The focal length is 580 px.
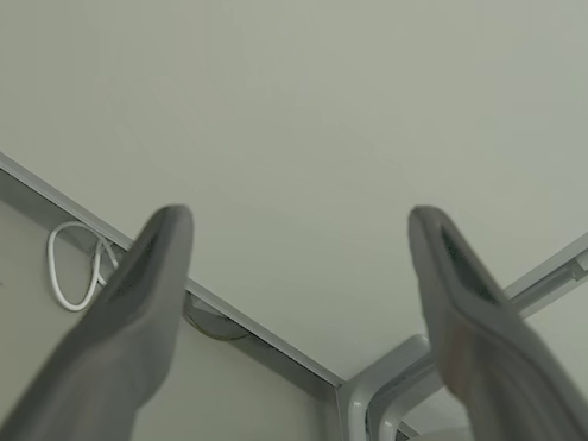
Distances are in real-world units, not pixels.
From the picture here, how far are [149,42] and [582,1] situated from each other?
1.643ft

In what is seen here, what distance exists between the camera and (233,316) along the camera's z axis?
910mm

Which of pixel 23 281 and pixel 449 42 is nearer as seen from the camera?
pixel 449 42

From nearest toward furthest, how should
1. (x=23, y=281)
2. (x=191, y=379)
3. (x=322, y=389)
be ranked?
1. (x=23, y=281)
2. (x=191, y=379)
3. (x=322, y=389)

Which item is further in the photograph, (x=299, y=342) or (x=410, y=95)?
(x=299, y=342)

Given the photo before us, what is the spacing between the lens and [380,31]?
655 mm

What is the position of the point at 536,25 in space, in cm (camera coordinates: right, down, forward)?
(28.3, -22.7, 64.8)

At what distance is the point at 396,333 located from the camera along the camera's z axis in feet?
3.067

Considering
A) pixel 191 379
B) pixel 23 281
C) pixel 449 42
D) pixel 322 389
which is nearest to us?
pixel 449 42

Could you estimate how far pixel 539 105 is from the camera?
0.705 m

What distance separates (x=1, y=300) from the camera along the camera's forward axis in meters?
0.718

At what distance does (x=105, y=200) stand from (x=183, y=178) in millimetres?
114

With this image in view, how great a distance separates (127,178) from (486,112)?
1.545 ft

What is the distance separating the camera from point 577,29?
0.649 metres

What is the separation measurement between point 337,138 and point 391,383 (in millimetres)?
491

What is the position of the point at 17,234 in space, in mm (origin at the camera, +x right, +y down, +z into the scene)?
(-369, 18, 793)

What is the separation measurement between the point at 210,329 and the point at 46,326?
277 millimetres

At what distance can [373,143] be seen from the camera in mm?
737

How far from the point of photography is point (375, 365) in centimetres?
97.4

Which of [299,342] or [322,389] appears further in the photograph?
[322,389]

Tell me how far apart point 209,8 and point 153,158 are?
0.211m

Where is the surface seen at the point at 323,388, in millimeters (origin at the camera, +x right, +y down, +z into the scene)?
(57, 307, 1084)

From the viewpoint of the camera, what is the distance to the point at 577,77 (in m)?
0.683
